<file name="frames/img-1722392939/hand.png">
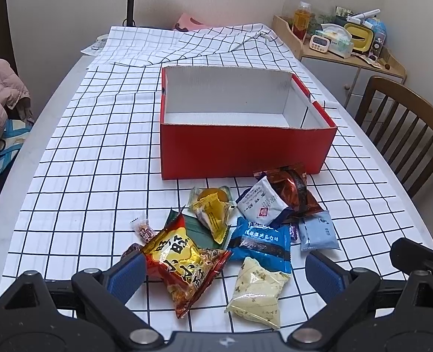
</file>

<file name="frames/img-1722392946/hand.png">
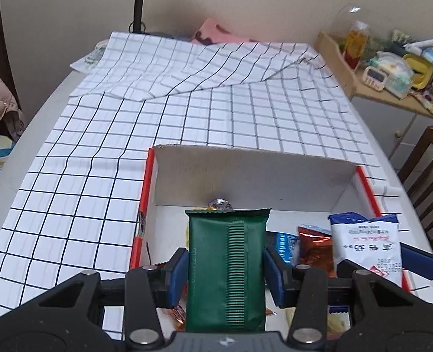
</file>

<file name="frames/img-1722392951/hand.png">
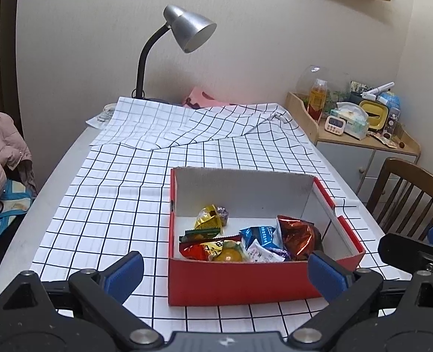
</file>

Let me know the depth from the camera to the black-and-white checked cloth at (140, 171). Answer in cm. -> roughly 65.4 centimeters
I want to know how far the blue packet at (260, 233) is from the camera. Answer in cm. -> roughly 47.4 centimeters
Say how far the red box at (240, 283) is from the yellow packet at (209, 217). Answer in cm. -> roughly 16.3 centimeters
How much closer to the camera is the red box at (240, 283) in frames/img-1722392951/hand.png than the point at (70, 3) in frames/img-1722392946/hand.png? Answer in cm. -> 41.7 centimeters
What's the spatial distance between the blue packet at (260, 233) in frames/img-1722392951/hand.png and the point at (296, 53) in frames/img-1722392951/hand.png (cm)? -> roughly 93.1 centimeters
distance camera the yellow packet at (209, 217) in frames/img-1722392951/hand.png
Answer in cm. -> roughly 48.3 centimeters
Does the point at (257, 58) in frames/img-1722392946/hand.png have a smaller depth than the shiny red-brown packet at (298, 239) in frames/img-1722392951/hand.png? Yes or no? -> no
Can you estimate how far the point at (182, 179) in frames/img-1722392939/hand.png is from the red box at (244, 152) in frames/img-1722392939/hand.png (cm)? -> roughly 10.9 centimeters
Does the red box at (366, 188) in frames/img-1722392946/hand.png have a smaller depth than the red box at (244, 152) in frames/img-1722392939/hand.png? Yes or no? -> yes
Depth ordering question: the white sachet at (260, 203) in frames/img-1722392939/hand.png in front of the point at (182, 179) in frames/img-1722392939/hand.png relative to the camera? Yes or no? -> yes
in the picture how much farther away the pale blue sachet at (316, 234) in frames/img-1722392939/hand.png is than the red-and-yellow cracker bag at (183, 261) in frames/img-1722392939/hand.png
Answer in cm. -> roughly 9.1 centimeters
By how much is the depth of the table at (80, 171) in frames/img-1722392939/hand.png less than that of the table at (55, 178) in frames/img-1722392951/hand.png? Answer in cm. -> 14.4 centimeters
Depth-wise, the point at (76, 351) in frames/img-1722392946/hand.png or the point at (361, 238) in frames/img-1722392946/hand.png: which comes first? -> the point at (76, 351) in frames/img-1722392946/hand.png
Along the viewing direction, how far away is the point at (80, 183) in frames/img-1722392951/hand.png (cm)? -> roughly 57.5 centimeters
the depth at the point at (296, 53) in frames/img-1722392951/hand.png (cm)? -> roughly 110.0 centimeters
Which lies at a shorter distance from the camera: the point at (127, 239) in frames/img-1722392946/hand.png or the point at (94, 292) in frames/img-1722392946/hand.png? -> the point at (94, 292) in frames/img-1722392946/hand.png
